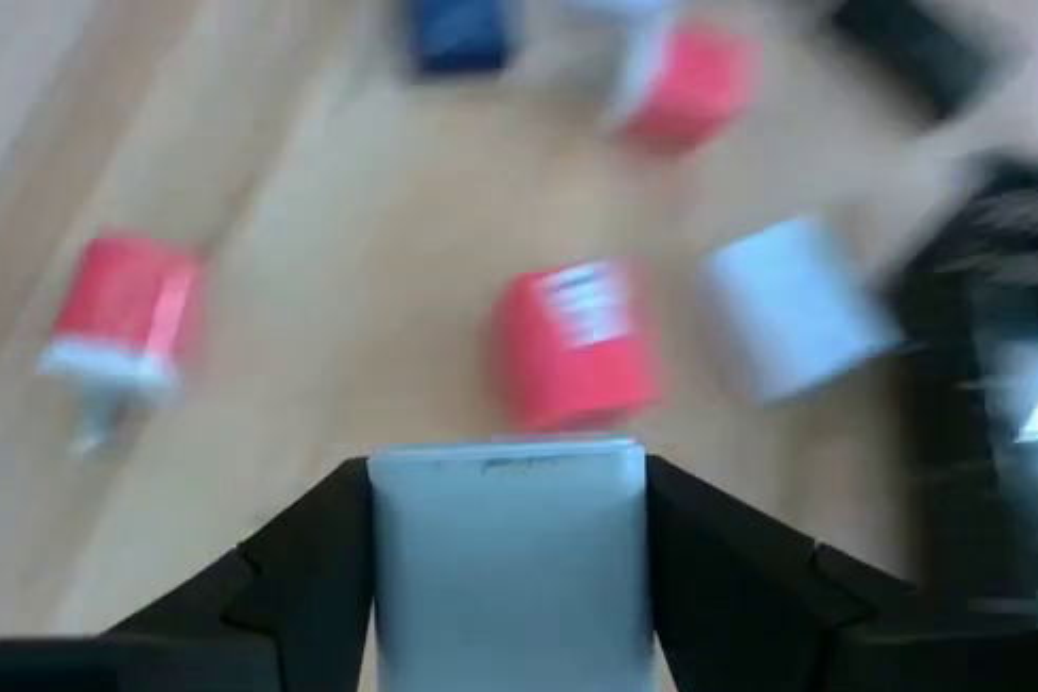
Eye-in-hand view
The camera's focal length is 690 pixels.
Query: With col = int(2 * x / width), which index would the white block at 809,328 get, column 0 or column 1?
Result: Column 1.
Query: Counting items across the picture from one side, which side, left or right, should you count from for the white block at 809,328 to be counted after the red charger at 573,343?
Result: Left.
